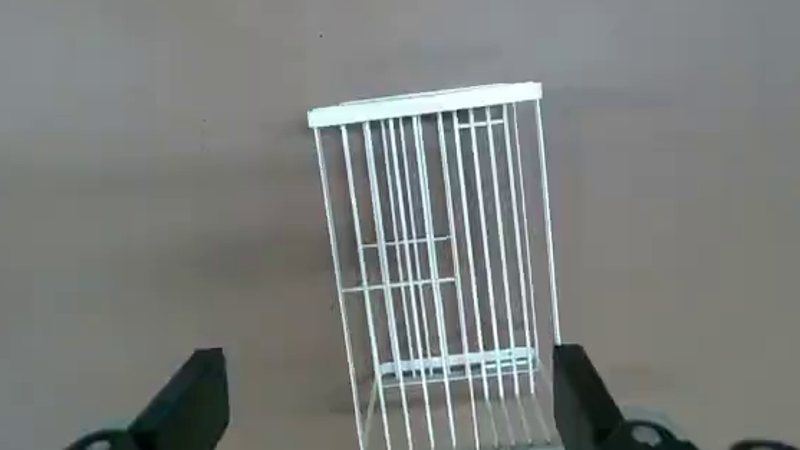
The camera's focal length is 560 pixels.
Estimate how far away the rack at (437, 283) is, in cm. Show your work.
Physical size ≈ 23.9 cm
Edges: (338, 295), (554, 273)
Size in pixels = sqrt((554 - 338)^2 + (295 - 273)^2) = 217 px
Depth = focal length * physical size / size in pixels = 560 * 23.9 / 217 = 61.7 cm
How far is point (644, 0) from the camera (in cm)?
57.6
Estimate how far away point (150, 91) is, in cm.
59.1
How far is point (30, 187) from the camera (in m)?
0.604
